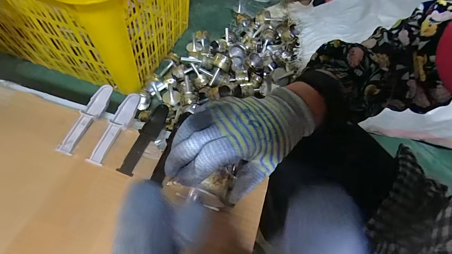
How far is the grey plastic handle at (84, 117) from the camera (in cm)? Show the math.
Edges: (111, 86), (61, 152)
Real span ≈ 10.9 cm
Span in pixels = √((111 - 61)² + (152 - 86)²) = 83 px
Focal length ≈ 240 px
Depth = focal length × real span / span in pixels = 240 × 10.9 / 83 = 31.5 cm
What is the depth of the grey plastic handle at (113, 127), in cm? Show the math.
Edges: (138, 94), (90, 163)
Real span ≈ 10.9 cm
Span in pixels = √((138 - 90)² + (163 - 94)²) = 84 px
Depth = focal length × real span / span in pixels = 240 × 10.9 / 84 = 31.1 cm
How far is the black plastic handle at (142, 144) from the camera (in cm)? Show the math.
Edges: (166, 105), (122, 173)
Real span ≈ 10.4 cm
Span in pixels = √((166 - 122)² + (173 - 105)²) = 81 px
Depth = focal length × real span / span in pixels = 240 × 10.4 / 81 = 30.8 cm
